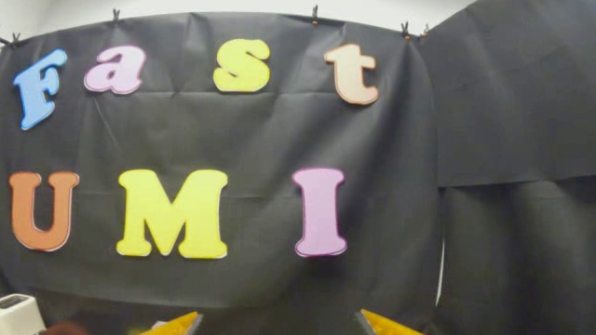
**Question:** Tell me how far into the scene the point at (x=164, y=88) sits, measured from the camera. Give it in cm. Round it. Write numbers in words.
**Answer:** ninety-two centimetres

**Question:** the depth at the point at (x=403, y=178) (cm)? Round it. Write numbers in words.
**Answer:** ninety-eight centimetres

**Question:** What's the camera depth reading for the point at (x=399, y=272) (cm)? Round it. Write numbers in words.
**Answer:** eighty-nine centimetres

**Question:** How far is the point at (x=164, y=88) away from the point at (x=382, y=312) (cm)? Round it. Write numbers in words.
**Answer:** one hundred thirteen centimetres

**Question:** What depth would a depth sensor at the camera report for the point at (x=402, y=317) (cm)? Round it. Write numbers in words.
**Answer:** eighty-six centimetres

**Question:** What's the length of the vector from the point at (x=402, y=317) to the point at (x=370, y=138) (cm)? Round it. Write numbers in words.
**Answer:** seventy-two centimetres

